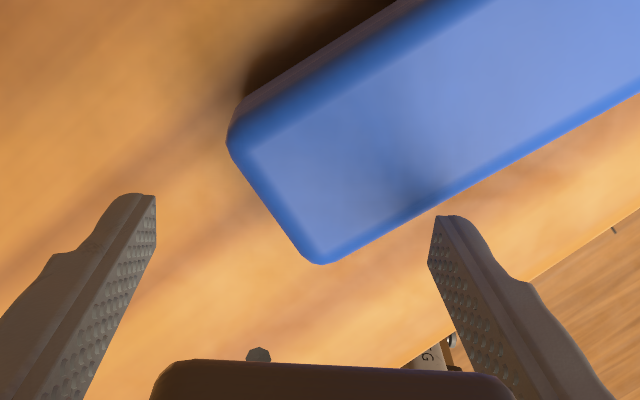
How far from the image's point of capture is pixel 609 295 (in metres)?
1.189

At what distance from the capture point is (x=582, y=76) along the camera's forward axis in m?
0.167

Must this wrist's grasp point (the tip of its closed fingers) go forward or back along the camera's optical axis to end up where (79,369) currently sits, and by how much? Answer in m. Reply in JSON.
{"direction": "back", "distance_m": 0.063}

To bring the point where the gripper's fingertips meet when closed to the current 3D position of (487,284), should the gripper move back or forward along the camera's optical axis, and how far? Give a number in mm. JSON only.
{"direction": "back", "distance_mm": 37}

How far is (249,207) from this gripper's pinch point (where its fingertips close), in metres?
0.063

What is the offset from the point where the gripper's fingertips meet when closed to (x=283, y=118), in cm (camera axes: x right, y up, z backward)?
(-0.4, 3.3, -0.1)

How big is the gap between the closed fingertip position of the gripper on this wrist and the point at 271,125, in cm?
3.2

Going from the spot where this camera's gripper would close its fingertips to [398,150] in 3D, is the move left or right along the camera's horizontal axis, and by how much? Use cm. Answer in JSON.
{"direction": "right", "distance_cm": 3.1}

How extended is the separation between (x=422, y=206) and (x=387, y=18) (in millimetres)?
59

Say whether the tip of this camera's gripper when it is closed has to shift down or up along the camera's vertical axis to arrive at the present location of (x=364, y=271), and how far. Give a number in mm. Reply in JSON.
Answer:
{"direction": "down", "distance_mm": 21}

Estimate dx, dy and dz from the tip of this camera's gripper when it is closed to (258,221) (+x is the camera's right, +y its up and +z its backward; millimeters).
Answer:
(-18, 0, -62)

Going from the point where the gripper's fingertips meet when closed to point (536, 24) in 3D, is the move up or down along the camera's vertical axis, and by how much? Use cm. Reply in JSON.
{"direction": "up", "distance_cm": 5.9}

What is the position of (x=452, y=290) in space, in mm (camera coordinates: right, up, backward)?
(34, -24, -148)

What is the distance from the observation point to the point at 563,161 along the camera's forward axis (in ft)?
0.740

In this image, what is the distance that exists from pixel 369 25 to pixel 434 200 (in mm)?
59

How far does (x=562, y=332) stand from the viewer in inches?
4.54

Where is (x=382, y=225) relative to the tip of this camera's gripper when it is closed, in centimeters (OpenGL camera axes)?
(2.7, 0.1, -1.6)

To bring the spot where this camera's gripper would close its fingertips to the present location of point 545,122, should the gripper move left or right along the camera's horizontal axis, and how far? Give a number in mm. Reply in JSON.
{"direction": "right", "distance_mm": 75}

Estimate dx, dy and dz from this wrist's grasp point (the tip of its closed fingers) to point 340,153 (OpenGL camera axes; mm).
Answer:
(13, 23, -5)

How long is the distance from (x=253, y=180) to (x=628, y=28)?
0.118m
